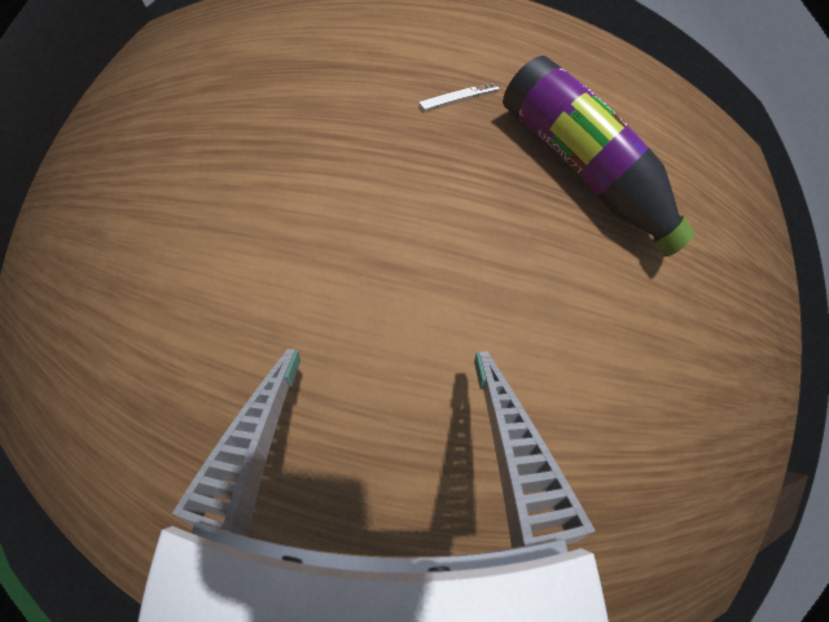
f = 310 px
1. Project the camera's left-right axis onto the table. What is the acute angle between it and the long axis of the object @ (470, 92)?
30 degrees.
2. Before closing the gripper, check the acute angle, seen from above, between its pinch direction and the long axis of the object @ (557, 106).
49 degrees.
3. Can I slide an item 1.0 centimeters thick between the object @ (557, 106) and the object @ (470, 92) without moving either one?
Yes.
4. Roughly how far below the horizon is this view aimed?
80 degrees.
